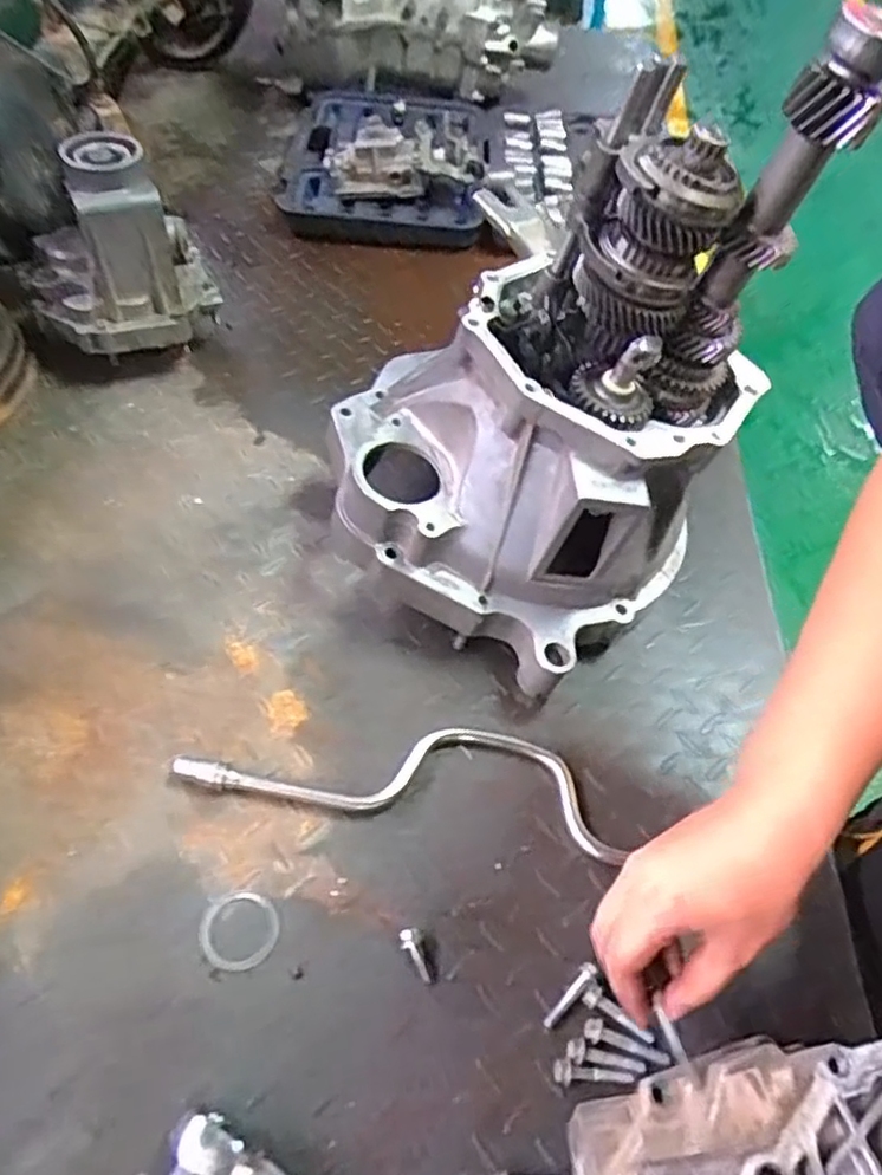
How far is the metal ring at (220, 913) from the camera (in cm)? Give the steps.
Endpoints: (197, 933), (280, 932)
Actual size: about 5.5 cm
Size in pixels = sqrt((280 - 197)^2 + (933 - 932)^2) = 83 px
Focal length: about 770 px
Depth = focal length * actual size / size in pixels = 770 * 5.5 / 83 = 51.0 cm
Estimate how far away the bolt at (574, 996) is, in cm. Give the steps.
Endpoints: (594, 965), (547, 1030)
Actual size: about 5.2 cm
Size in pixels = sqrt((594 - 547)^2 + (1030 - 965)^2) = 80 px
Depth = focal length * actual size / size in pixels = 770 * 5.2 / 80 = 50.0 cm
